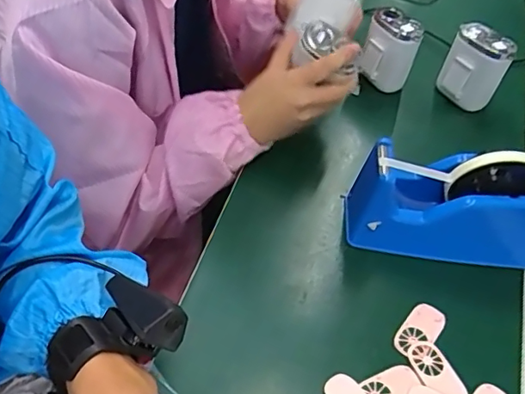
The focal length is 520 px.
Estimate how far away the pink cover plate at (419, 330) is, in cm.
46.2
